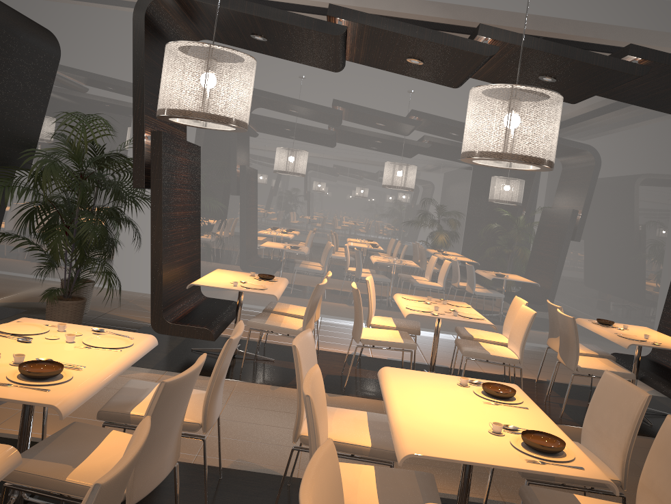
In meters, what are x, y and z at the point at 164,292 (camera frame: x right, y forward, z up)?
(-1.44, 5.10, -0.34)

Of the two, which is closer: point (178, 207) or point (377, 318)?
point (178, 207)

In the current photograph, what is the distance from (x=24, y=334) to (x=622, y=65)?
474cm

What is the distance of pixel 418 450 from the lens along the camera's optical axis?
88.6 inches

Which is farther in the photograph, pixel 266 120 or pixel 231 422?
pixel 266 120

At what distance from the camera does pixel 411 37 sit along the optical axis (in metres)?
4.88

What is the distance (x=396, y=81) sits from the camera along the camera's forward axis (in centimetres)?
782

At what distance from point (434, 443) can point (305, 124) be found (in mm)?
6085

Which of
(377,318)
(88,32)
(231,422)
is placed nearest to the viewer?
(231,422)

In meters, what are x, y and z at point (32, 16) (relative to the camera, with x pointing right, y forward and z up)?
(-4.01, 7.77, 3.11)

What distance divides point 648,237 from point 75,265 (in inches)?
274

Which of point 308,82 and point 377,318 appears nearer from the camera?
point 377,318

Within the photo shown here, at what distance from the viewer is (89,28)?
779 centimetres

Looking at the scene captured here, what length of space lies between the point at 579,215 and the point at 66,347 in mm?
6831

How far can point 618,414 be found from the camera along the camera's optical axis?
3091mm

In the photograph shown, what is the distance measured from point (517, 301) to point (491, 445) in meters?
3.96

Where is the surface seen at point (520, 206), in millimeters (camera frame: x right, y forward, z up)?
(2438, 7957, 606)

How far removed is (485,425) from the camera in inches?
103

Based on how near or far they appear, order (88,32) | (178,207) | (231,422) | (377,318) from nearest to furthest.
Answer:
1. (231,422)
2. (178,207)
3. (377,318)
4. (88,32)

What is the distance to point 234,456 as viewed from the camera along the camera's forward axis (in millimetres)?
3690

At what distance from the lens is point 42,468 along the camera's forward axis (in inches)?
89.0

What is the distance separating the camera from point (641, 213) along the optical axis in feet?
26.1

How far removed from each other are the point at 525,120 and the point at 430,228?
418 cm
